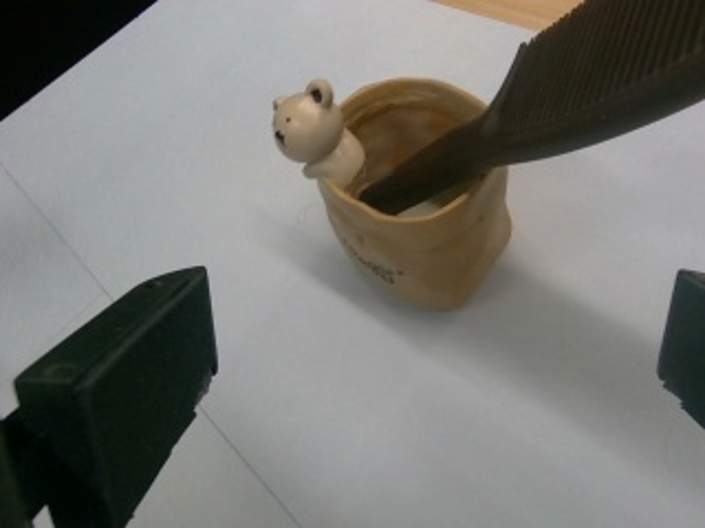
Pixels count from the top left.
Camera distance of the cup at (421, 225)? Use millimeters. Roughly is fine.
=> Roughly 163 mm
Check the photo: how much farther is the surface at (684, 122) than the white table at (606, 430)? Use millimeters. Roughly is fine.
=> Roughly 56 mm
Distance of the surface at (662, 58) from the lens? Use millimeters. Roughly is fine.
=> Roughly 87 mm
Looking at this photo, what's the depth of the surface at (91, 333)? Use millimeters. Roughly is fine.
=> Roughly 73 mm
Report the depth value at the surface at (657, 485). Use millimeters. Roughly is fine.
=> Roughly 166 mm
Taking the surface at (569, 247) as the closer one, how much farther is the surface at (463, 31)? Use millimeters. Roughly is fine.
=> Roughly 100 mm
